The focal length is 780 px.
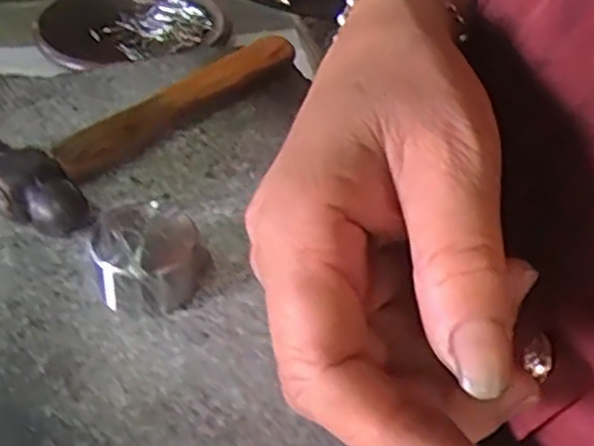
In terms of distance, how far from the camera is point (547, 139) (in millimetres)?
215

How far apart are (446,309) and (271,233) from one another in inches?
1.72

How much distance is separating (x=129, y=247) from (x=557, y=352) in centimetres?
13.2

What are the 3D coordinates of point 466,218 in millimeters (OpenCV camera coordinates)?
(39, -1, 176)

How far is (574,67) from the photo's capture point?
0.208 meters

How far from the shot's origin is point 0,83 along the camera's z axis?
34.6 cm

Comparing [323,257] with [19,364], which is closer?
[323,257]

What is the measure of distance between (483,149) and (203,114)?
16.7 centimetres

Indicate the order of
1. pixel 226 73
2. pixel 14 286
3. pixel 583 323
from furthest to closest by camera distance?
pixel 226 73, pixel 14 286, pixel 583 323

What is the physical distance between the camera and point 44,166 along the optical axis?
0.903 feet

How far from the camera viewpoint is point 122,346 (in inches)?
9.40

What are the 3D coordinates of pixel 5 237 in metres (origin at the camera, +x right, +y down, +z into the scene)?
(-0.102, 0.005, 0.271)

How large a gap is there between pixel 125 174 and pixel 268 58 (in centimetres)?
9.4

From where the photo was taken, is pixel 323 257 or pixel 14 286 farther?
pixel 14 286

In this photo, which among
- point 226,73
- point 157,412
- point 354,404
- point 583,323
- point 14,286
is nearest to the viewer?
point 354,404

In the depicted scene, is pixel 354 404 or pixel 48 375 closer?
pixel 354 404

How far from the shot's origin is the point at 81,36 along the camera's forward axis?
1.571 feet

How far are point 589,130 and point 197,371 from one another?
13.2cm

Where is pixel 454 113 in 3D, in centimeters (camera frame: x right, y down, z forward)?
(3.8, -2.7, 18.8)

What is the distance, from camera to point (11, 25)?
1.876ft

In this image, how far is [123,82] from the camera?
0.353 m

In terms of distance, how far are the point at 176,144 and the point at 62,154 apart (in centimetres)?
4.8

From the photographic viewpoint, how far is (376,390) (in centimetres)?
16.8
